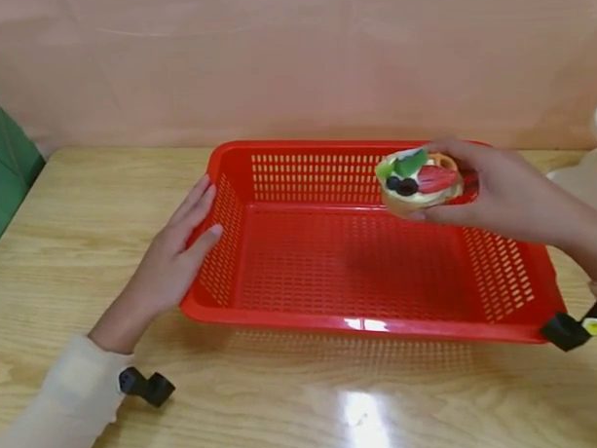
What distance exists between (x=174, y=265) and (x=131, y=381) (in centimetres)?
11.8

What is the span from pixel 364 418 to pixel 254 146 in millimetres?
349

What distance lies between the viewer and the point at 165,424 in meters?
0.474

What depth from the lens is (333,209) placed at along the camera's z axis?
0.643 m

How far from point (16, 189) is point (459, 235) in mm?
634

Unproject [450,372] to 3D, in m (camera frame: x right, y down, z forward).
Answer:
(0.151, 0.165, 0.510)

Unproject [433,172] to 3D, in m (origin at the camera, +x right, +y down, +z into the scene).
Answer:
(0.119, -0.052, 0.426)

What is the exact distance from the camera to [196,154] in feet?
2.406

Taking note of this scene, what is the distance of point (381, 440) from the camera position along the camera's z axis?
0.466 metres

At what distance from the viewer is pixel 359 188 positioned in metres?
0.636

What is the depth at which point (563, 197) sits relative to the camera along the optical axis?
0.373 metres

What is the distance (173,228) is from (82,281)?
20.2 cm

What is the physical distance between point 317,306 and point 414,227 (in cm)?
18.4

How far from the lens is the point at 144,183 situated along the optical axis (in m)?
0.681

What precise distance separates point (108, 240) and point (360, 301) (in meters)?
0.342

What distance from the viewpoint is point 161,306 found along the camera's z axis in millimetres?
424

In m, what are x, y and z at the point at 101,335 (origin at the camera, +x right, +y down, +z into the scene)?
(-0.176, 0.111, 0.409)

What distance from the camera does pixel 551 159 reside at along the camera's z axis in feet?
2.323
